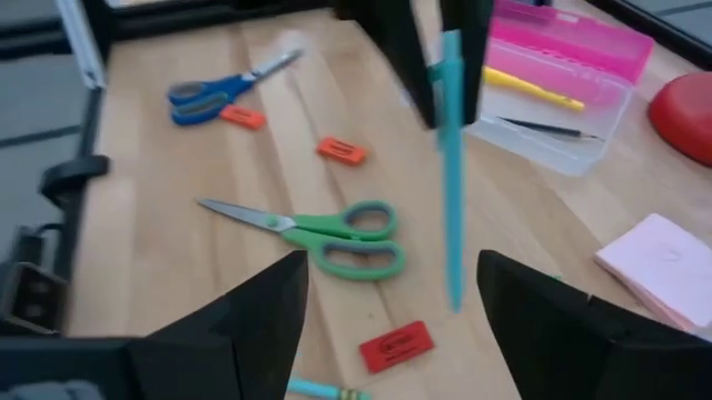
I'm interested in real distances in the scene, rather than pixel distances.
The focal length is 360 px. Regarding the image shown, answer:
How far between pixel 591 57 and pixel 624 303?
352 mm

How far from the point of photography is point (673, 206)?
0.32 metres

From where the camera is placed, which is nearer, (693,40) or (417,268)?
(417,268)

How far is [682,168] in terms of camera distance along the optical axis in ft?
1.14

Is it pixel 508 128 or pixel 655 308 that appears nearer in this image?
pixel 655 308

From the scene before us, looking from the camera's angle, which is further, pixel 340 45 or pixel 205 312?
pixel 340 45

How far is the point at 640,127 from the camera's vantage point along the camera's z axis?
1.263 feet

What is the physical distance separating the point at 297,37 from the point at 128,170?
0.974 feet

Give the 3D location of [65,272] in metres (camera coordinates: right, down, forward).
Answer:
(-0.234, 0.057, 0.284)

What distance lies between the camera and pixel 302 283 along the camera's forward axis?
3.77 inches

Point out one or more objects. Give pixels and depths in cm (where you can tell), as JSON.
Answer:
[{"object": "yellow pencil", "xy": [534, 90], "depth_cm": 40.6}, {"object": "teal pen", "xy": [452, 190]}]

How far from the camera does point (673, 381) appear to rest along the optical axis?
0.05 meters

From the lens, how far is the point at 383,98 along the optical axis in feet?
1.39

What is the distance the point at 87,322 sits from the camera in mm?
261

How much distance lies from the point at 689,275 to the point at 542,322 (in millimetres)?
284

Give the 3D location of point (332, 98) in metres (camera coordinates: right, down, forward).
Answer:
(-0.030, -0.122, 0.424)

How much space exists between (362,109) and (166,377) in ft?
1.29

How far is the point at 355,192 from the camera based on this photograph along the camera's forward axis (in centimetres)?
33.4
